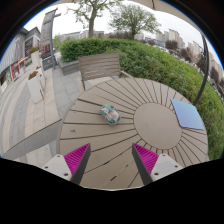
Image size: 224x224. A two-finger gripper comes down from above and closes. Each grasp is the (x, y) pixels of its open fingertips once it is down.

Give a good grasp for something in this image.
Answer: [[99, 116], [118, 110]]

